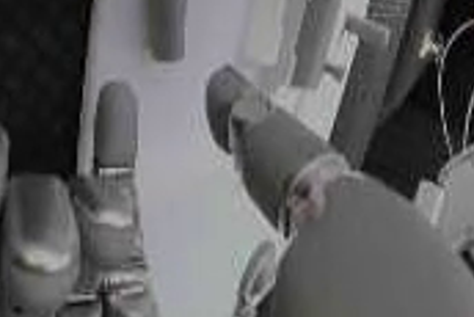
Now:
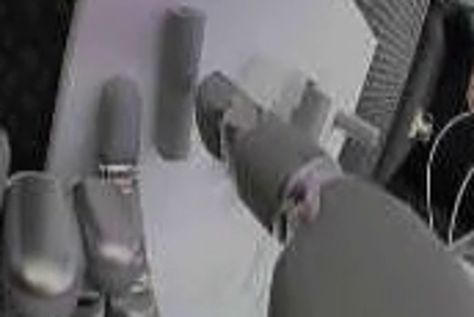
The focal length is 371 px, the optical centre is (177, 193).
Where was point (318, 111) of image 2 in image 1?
[329, 9]
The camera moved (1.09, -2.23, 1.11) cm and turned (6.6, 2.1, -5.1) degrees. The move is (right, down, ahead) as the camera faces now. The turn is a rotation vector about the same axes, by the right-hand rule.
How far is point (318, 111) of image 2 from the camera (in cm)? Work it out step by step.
Same point in image 1: (329, 9)
Lens distortion: too large to triangulate
Estimated depth ≈ 21.7 cm
